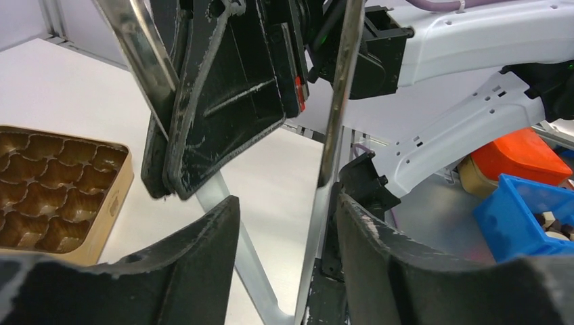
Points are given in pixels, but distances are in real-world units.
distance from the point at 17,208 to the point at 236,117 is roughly 0.353 m
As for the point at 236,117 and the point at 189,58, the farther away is the point at 236,117.
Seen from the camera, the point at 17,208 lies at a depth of 0.335 m.
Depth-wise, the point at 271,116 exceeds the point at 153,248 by 0.082 m.
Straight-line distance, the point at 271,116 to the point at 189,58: 0.057 m.
